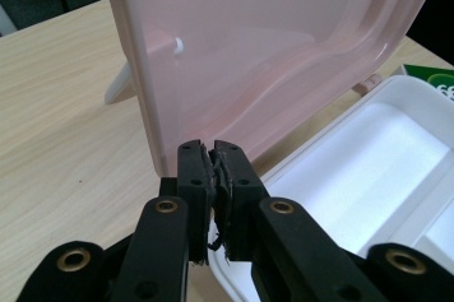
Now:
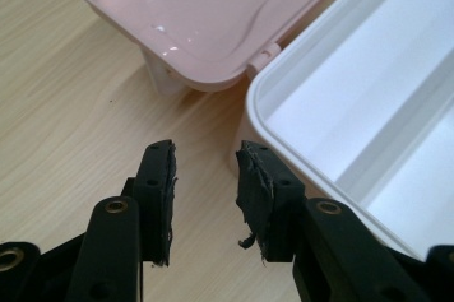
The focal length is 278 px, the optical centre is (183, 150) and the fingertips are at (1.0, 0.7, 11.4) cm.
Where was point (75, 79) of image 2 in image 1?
[49, 152]
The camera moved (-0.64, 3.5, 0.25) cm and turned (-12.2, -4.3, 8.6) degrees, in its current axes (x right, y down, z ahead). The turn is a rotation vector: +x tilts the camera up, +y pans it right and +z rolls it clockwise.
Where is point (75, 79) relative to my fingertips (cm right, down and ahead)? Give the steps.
In image 1: (49, 152)
Lens distortion: small
With the camera's turn undone = (49, 152) rotated by (12.2, 4.3, -8.6) degrees = (70, 111)
Shift in y = 111 − 79 = 32 px
Pixels from centre = 111 − 150 = -39 px
Depth = (focal length × move down − pixels from centre × move ahead) / shift = (278 × 3.5 − (-39) × 0.25) / 32 = (973 − (-9.75)) / 32 = 982.75 / 32 = 30.7 cm
Right of the camera = (x − centre x) × depth / focal length = (75 − 183) × 30.7 / 278 = -11.9 cm
Down from the camera = (y − centre y) × depth / focal length = (79 − 150) × 30.7 / 278 = -7.8 cm
Offset = (right, down, depth) − fingertips = (-11.9, -7.8, 30.7) − (1.0, 0.7, 11.4) = (-12.9, -8.5, 19.3) cm
Between the fingers? no
